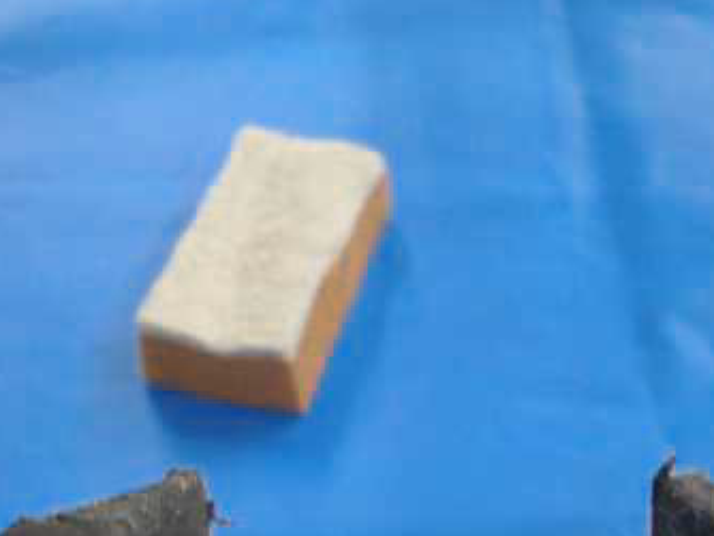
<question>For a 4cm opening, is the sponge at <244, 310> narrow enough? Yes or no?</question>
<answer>No</answer>
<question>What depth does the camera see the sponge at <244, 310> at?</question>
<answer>About 443mm</answer>
